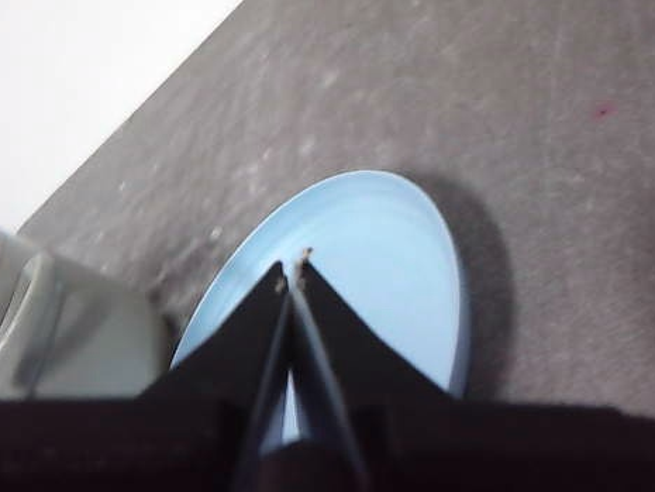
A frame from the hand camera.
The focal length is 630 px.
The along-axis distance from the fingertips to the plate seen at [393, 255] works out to 15.0cm.
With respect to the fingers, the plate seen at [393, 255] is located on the right.
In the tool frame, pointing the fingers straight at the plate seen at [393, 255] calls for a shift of 4.9cm right and 8.2cm down.
